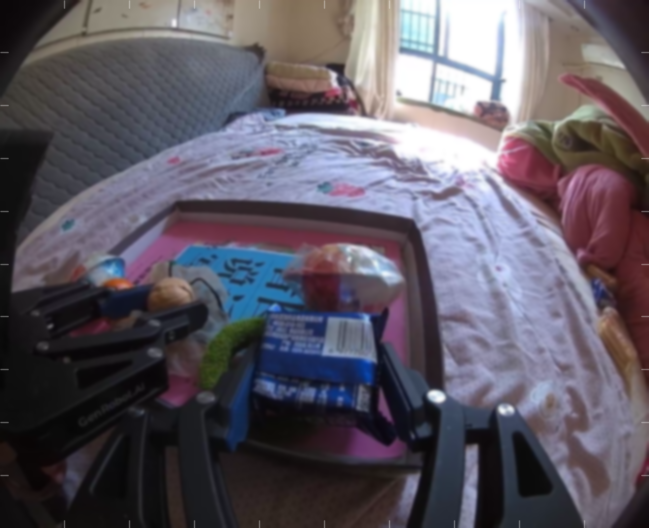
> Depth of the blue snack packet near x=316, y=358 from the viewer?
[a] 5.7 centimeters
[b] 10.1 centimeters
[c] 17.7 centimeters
b
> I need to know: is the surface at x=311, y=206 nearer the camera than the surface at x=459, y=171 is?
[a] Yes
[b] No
a
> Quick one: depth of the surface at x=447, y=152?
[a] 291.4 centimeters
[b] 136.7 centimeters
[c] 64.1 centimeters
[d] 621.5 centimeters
c
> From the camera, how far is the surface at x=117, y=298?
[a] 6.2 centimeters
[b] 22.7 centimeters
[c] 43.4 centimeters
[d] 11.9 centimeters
d
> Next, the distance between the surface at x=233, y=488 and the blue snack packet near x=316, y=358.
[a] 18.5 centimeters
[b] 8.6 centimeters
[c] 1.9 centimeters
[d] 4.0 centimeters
b
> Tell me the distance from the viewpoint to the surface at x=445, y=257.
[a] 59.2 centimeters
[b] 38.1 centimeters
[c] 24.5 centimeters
c
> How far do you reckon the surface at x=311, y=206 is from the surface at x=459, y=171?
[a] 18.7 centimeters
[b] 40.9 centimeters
b
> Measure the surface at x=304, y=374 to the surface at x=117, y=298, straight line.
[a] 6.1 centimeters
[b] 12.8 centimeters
b
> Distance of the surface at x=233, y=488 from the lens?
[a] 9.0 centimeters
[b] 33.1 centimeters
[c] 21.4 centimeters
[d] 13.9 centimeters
a
